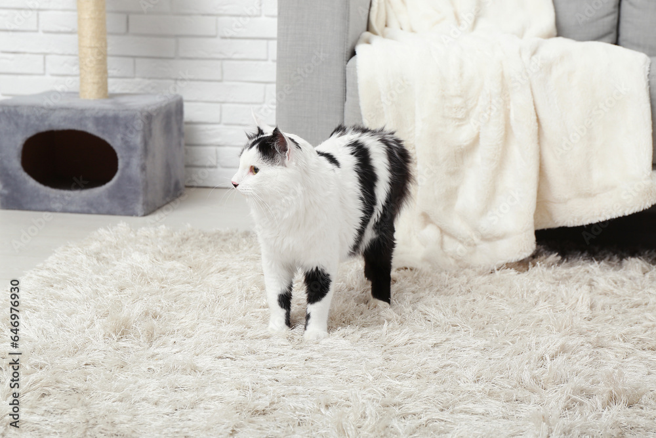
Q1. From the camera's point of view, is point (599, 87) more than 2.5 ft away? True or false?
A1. True

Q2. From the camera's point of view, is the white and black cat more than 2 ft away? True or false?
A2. True

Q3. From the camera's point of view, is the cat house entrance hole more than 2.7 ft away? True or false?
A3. True

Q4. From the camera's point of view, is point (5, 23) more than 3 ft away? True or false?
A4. True

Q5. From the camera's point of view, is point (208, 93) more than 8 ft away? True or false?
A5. False

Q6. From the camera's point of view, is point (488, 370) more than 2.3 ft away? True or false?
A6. True

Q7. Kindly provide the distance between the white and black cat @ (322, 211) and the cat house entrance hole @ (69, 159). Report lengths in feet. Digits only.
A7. 3

